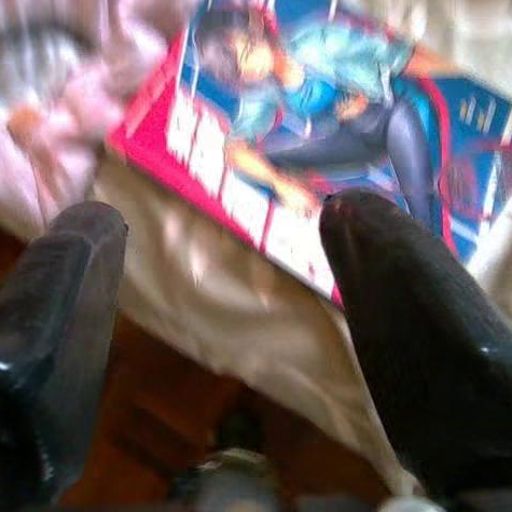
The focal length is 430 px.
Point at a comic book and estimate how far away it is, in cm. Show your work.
Pixel: (285, 101)
Endpoints: (181, 35), (480, 238)
Apparent span = sqrt((480 - 181)^2 + (238 - 35)^2) = 361 px
Physical span ≈ 23.8 cm
Distance from the camera = focal length * physical span / apparent span = 430 * 23.8 / 361 = 28.3 cm
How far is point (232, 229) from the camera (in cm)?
28.0
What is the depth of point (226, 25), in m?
0.285
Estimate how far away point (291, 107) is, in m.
0.283
